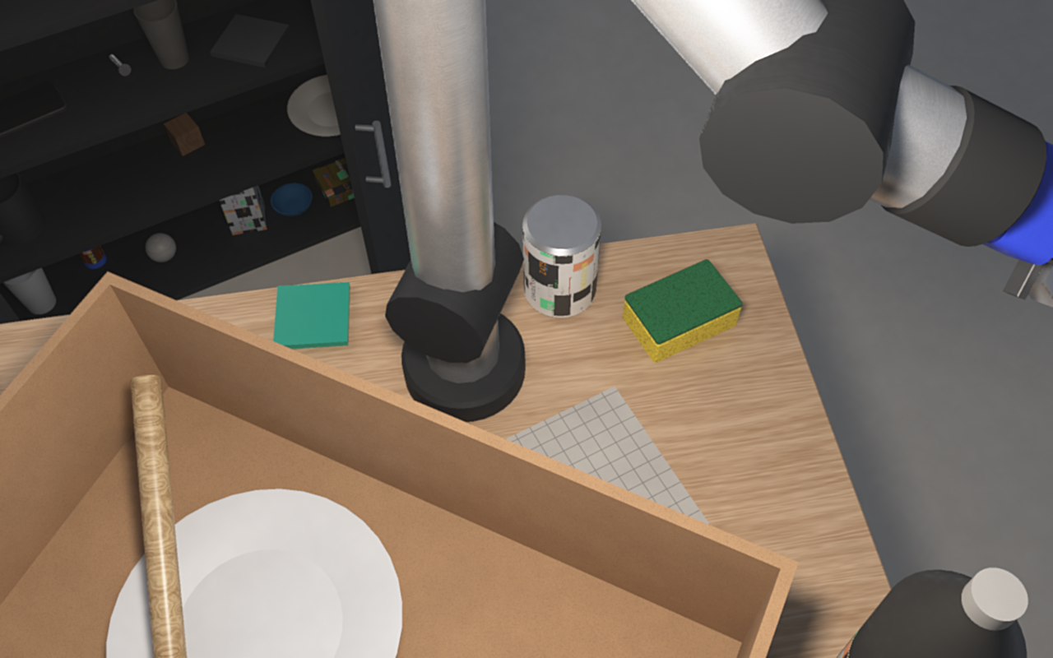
The scene depth at the tile at (313, 315) is 41.3 inches.
The distance from the spot at pixel (233, 410) to the tile at (313, 315) is 5.1 inches.
The estimated depth of the spot at pixel (605, 474) from the camera is 37.6 inches.
The spot at pixel (475, 25) appears at a camera distance of 25.3 inches.
From the viewpoint of this photo, the can at (561, 255) is 37.9 inches away.
A string stretched from the sponge at (681, 310) to the spot at pixel (496, 153) would measure 51.3 inches.
In this image, the depth of the sponge at (681, 310) is roughly 39.7 inches.
The estimated depth of the spot at pixel (233, 410) from the camera is 38.5 inches.
